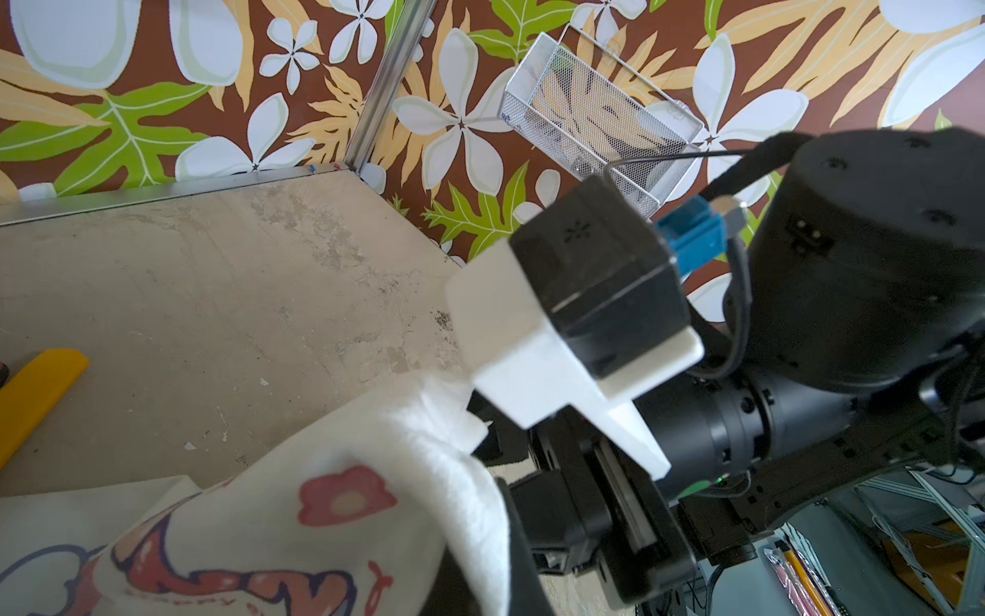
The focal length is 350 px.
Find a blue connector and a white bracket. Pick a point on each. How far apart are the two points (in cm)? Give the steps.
Blue connector: pixel (689, 233), depth ≈ 7.7 cm
White bracket: pixel (532, 368), depth ≈ 7.0 cm
Difference across the image ≈ 4.5 cm
Depth difference = 7.7 - 7.0 = 0.7 cm
Total distance = sqrt(difference across the image^2 + depth difference^2) = sqrt(4.5^2 + 0.7^2) = 4.6 cm
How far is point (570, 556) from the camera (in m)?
0.111
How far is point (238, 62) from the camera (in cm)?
40.5
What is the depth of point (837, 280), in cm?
9.6
